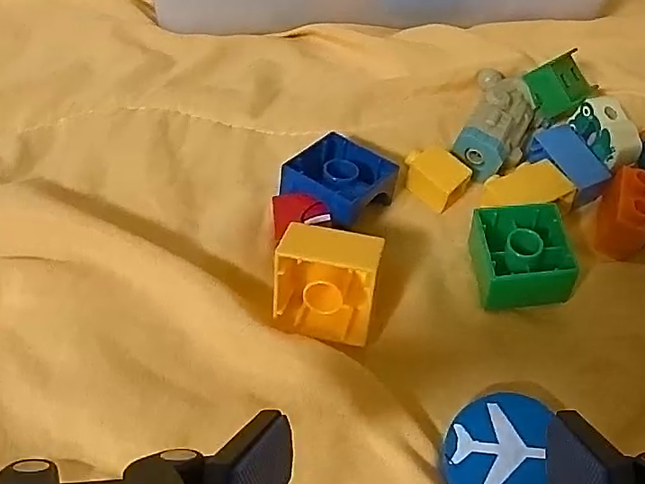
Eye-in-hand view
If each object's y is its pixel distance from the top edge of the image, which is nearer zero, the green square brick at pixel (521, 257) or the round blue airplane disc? the green square brick
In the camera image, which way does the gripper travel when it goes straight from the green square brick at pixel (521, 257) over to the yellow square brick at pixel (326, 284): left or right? left
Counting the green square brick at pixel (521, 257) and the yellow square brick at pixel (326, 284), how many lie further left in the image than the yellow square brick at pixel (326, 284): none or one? none
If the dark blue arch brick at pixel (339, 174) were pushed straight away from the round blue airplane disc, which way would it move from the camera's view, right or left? left
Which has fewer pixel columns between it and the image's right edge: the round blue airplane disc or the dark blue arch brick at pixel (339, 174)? the round blue airplane disc
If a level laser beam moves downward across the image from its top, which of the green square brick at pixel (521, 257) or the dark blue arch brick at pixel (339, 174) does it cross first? the dark blue arch brick
